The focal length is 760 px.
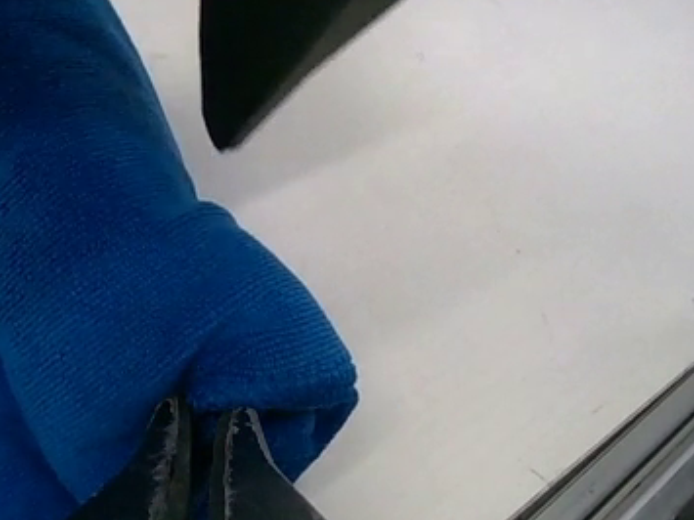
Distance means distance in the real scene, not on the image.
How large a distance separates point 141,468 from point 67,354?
0.116 ft

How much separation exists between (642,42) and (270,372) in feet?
0.99

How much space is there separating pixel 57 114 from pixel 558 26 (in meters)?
0.27

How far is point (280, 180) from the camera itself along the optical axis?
9.47 inches

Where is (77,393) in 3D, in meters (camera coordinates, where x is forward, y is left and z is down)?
(0.131, 0.048, 0.024)

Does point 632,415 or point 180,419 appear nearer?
point 180,419

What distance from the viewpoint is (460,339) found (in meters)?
0.23

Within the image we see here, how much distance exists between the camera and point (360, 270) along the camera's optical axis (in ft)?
0.77

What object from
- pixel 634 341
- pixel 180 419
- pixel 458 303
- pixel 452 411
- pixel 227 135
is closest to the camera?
pixel 180 419

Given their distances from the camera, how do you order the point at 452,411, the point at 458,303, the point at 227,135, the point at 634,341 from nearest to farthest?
the point at 227,135
the point at 452,411
the point at 458,303
the point at 634,341

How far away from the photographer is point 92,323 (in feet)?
0.43

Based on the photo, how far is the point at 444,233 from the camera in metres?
0.26

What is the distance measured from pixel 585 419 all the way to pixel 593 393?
10mm

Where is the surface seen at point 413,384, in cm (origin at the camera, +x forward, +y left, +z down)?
(21.9, -1.8, 3.5)

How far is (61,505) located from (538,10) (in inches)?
11.55

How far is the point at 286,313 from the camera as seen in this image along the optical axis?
14.1cm

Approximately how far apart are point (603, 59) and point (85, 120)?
0.27 m

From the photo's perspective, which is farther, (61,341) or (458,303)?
(458,303)

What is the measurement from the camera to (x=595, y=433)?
23.6 cm

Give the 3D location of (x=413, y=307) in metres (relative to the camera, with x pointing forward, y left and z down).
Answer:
(0.234, -0.020, 0.015)

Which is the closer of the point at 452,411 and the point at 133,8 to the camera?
the point at 452,411

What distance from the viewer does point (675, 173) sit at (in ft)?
1.06

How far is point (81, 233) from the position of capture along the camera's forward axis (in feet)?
0.43
